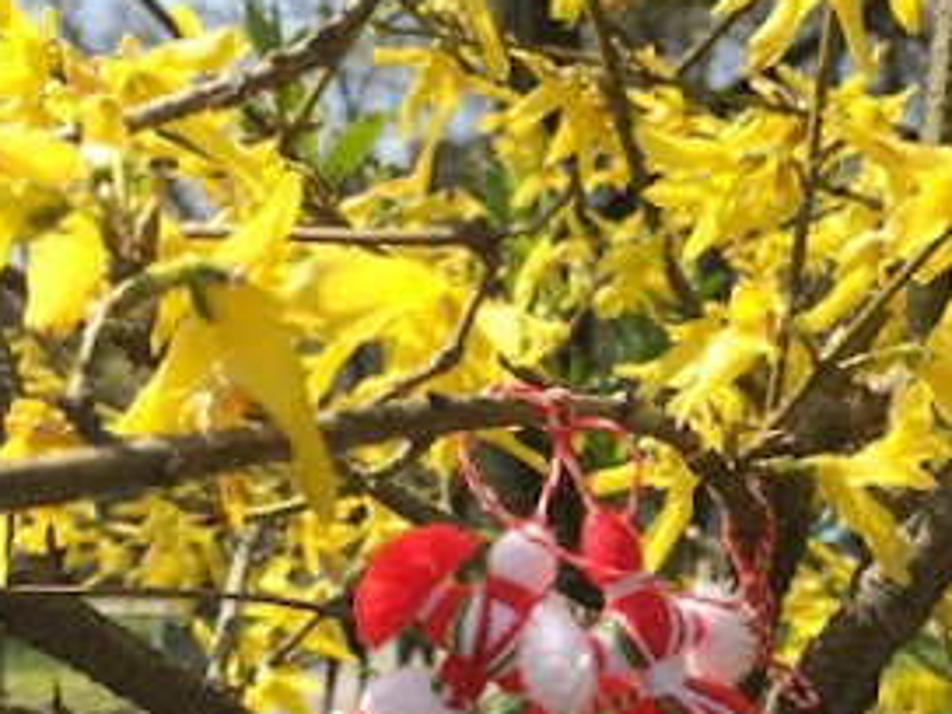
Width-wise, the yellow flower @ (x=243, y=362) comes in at 1.1 in.
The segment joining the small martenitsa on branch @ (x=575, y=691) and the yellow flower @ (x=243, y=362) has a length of 3.6 in.
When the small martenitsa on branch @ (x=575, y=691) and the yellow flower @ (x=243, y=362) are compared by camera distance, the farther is the small martenitsa on branch.
